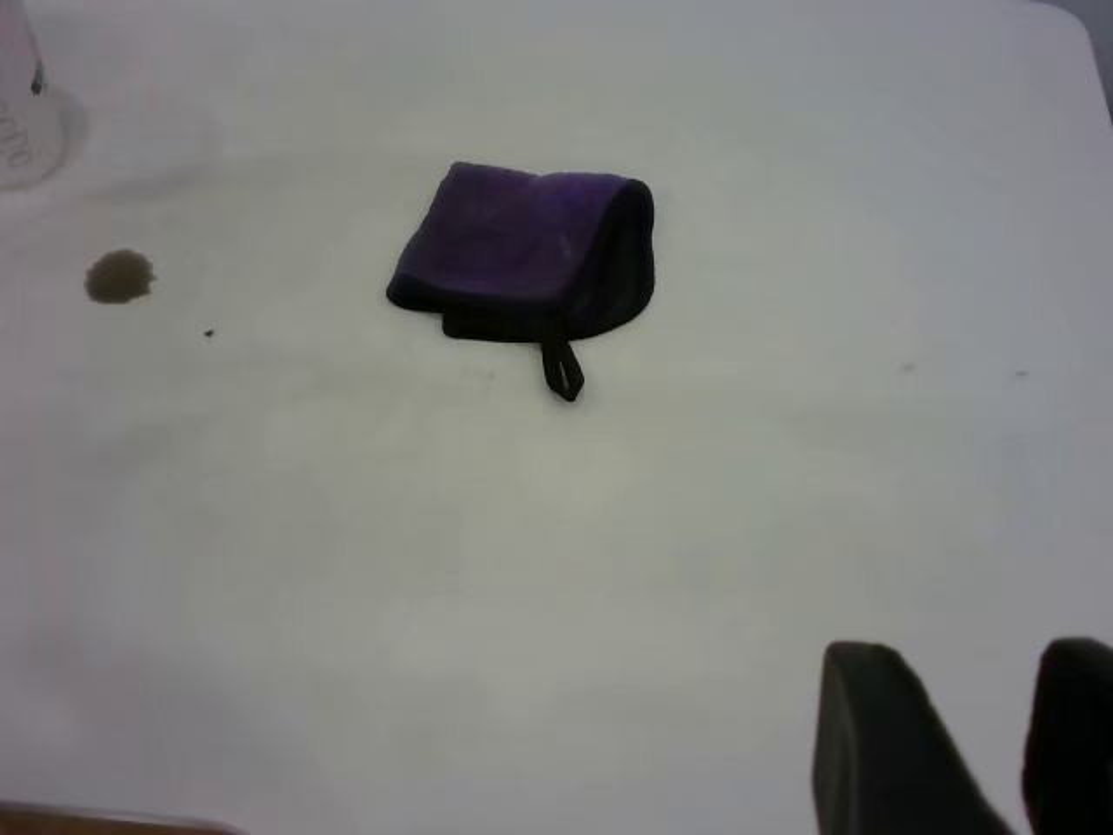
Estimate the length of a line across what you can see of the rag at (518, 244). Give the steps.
Real size ~ 13.8 cm
Edges: (434, 198), (641, 312)
Apparent size = sqrt((641 - 434)**2 + (312 - 198)**2) = 236 px
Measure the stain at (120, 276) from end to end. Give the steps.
Real size ~ 3.7 cm
Edges: (86, 276), (153, 276)
Apparent size = 153 - 86 = 67 px
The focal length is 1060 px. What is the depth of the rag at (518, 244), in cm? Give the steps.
Distance = focal length * real size / apparent size = 1060 * 13.8 / 236 = 62.0 cm
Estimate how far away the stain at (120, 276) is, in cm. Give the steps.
Distance = focal length * real size / apparent size = 1060 * 3.7 / 67 = 58.5 cm
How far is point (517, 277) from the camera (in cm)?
57.3
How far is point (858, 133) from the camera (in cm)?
63.5
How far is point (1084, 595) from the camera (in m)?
0.489
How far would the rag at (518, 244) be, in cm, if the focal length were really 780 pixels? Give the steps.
Distance = focal length * real size / apparent size = 780 * 13.8 / 236 = 45.6 cm
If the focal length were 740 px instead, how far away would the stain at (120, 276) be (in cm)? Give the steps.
Distance = focal length * real size / apparent size = 740 * 3.7 / 67 = 40.9 cm
